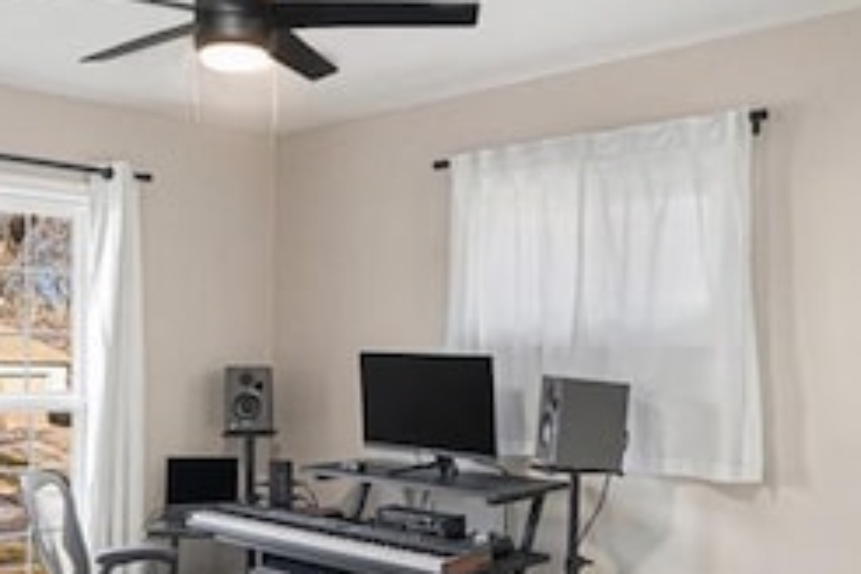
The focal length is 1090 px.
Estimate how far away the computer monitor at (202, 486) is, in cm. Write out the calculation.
Opposite edges: (163, 482), (240, 482)
Real size ≈ 32.3 cm
Apparent size = 240 − 163 = 77 px
Depth = focal length × real size ÷ apparent size = 1090 × 32.3 ÷ 77 = 457.2 cm
